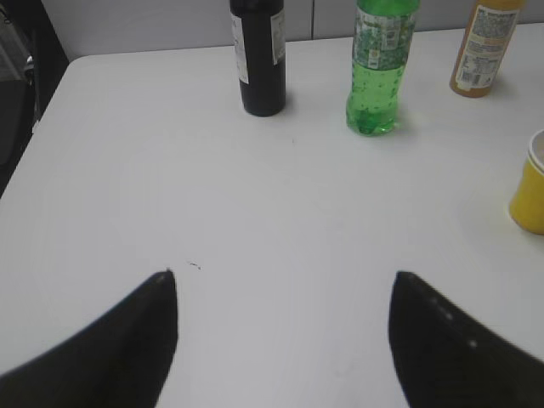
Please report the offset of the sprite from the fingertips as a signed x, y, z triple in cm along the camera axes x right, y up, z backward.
(9.9, 15.7, -30.6)
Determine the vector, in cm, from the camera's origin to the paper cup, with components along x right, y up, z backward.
(22.0, -0.2, -36.1)
